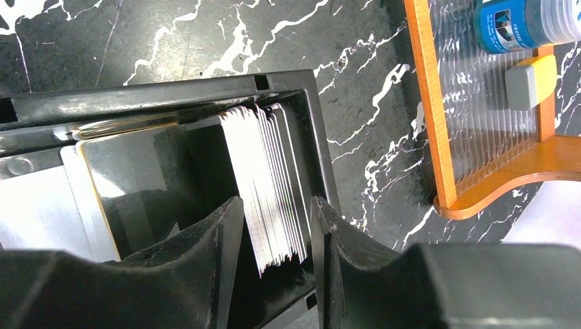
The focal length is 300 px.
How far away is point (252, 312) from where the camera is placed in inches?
5.61

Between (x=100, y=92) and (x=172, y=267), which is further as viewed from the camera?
(x=100, y=92)

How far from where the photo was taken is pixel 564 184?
0.426 meters

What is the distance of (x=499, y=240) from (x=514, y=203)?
5.2cm

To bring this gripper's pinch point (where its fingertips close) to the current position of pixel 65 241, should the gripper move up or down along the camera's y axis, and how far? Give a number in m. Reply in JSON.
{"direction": "down", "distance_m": 0.019}

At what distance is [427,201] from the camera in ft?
1.032

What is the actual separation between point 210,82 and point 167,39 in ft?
0.301

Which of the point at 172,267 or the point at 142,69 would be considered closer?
the point at 172,267

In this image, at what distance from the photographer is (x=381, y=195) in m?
0.285

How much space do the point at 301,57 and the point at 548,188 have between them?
41.9cm

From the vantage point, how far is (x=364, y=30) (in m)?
0.242

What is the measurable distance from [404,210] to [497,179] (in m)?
0.104

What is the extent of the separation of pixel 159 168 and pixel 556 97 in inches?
18.62

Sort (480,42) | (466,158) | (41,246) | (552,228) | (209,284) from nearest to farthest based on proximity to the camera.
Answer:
(209,284)
(41,246)
(480,42)
(466,158)
(552,228)

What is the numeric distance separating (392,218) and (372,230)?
1.05 inches

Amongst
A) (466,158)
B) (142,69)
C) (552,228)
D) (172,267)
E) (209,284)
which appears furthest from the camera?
(552,228)

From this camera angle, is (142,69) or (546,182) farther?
(546,182)

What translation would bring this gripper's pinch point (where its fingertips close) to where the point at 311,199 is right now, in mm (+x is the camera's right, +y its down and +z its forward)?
(18, -2, 1)

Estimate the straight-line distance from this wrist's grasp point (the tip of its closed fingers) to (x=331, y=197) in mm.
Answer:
32

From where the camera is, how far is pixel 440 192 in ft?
0.953

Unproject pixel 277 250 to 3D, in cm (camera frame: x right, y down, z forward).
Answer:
(-0.7, 4.3, 15.3)

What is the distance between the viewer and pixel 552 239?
39.0cm

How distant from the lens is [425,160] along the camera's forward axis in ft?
0.989

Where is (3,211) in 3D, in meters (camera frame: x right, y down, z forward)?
(-0.131, 0.020, 0.134)

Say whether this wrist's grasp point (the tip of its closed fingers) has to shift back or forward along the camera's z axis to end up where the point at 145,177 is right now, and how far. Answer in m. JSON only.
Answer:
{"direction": "forward", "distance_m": 0.019}

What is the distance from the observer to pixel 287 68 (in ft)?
0.725

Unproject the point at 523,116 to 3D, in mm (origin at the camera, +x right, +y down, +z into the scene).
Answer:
(270, -60, 342)
